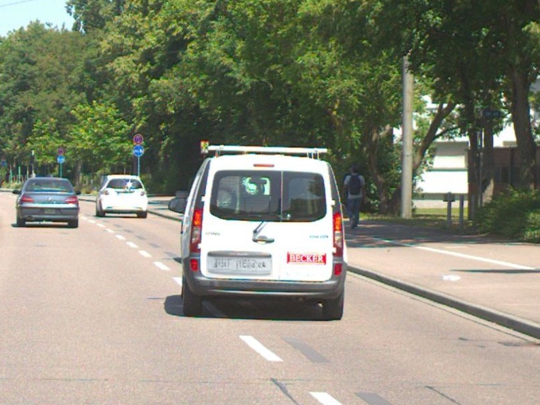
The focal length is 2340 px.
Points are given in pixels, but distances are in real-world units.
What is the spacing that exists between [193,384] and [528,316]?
9142mm

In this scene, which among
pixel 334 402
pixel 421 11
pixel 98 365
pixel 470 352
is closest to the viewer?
pixel 334 402

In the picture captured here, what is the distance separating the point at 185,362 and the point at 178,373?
102cm

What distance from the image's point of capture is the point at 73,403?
1483cm

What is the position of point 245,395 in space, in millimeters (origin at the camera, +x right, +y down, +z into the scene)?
(-164, 1289, 15686)

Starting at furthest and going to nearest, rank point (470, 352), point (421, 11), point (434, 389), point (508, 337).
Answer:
point (421, 11) → point (508, 337) → point (470, 352) → point (434, 389)

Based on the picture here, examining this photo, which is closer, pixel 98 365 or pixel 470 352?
pixel 98 365

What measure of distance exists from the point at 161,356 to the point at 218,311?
6196 mm

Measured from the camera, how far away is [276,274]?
24.3m

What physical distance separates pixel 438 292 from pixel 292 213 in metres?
6.76

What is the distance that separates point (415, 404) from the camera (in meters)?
15.4

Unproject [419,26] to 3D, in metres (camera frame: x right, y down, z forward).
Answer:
(3.24, -3.79, 50.90)

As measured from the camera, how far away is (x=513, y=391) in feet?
54.8

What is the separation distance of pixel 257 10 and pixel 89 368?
58828 millimetres

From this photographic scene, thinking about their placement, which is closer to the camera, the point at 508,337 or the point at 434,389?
the point at 434,389

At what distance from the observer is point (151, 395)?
15.5 meters

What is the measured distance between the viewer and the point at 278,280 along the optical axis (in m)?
24.2

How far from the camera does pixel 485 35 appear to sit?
52.9m

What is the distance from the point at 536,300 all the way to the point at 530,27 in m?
27.1

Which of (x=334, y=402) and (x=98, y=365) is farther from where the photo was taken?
(x=98, y=365)

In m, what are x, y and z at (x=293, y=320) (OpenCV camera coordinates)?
(0.24, 1.21, 24.11)

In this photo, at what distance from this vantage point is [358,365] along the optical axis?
61.1 ft

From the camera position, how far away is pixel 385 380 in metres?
17.1
